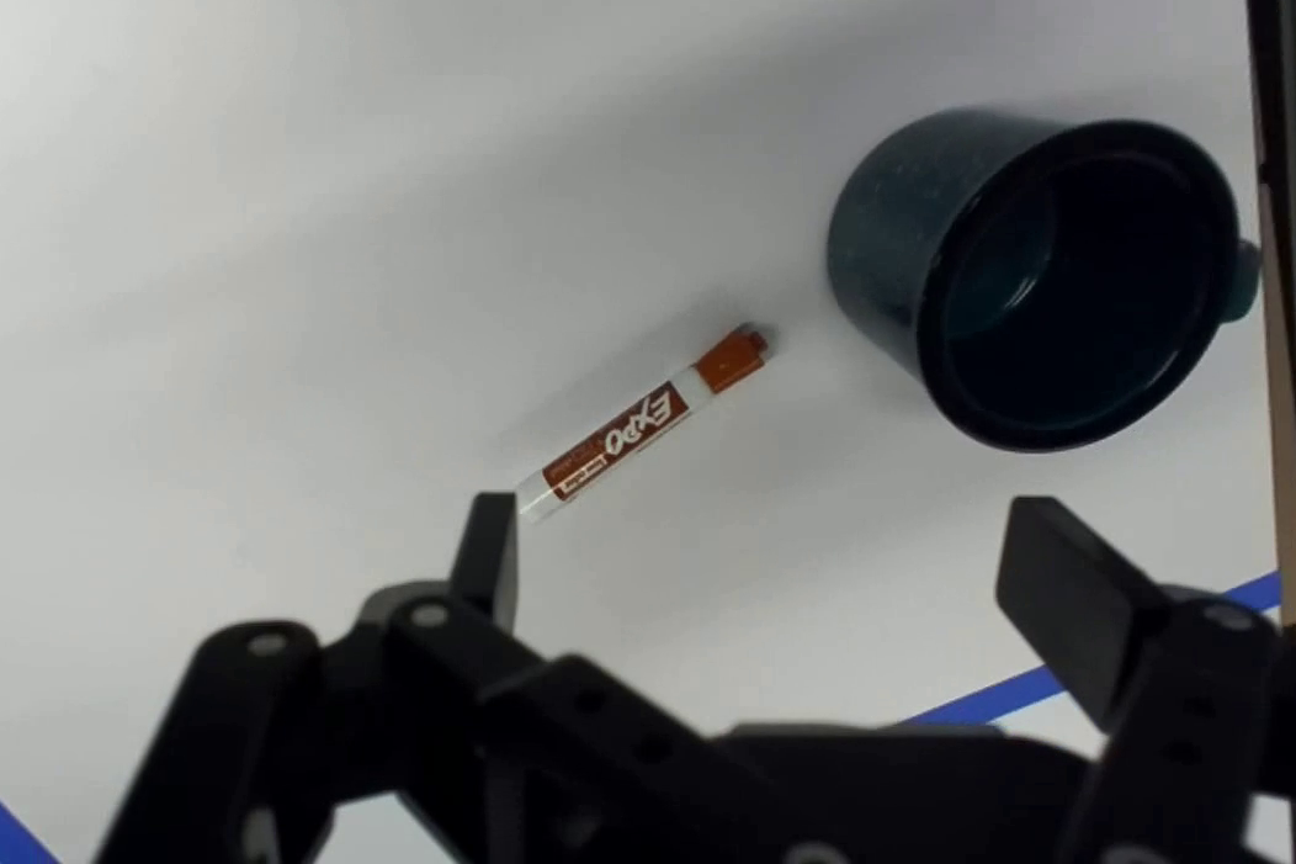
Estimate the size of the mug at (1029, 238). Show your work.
Physical size ≈ 12.5 cm
Opposite edges: (915, 122), (1175, 386)
Size in the image = √((1175 − 915)² + (386 − 122)²) = 371 px
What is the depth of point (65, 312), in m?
0.33
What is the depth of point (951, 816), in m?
0.09
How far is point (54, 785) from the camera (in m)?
0.41
